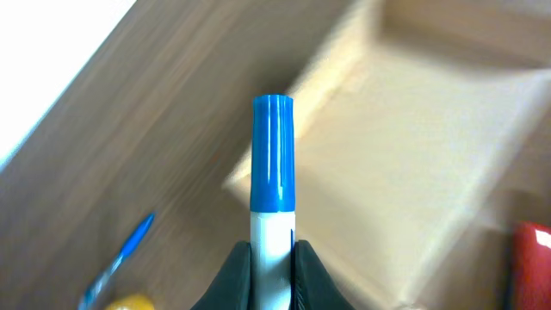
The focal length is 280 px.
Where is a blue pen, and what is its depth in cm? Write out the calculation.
Location: (272, 169)
Opposite edges: (250, 202), (294, 202)
Size in pixels = 294 - 250 = 44 px
True size ≈ 1.4 cm
Depth = focal length × true size / size in pixels = 280 × 1.4 / 44 = 8.9 cm
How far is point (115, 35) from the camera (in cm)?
38.0
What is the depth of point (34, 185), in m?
0.36
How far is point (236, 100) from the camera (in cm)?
33.2
